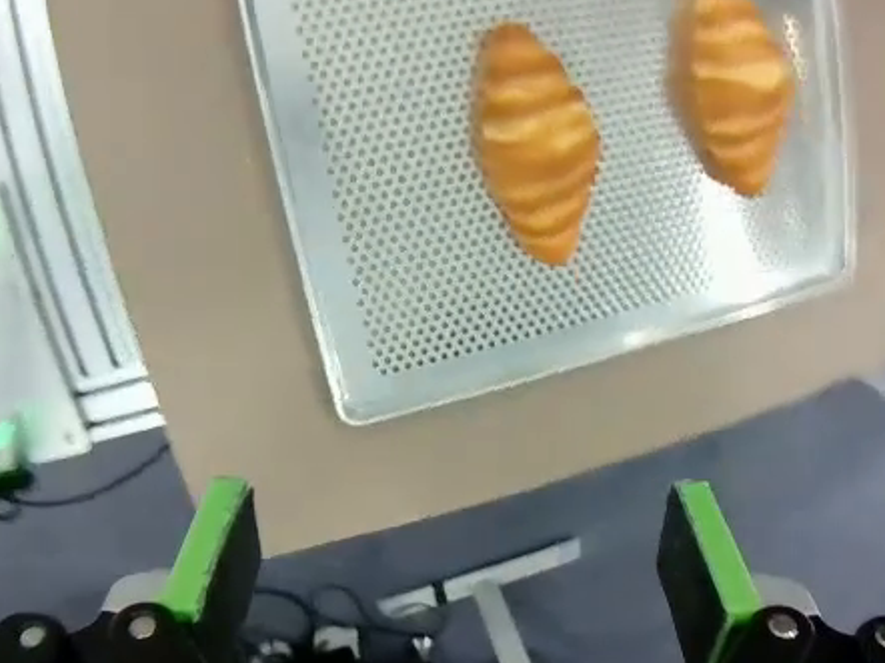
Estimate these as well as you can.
Which is the smaller object in reality, the perforated tray at 367,5 or the croissant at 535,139? Answer in JSON.
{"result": "croissant"}
Which way, left or right, should the croissant be dragged across the image to reach the perforated tray at 367,5? Answer in JSON.
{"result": "left"}
To bring the perforated tray at 367,5 over to the croissant, does the robot need to move it down or up in the image? Answer in JSON.
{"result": "down"}
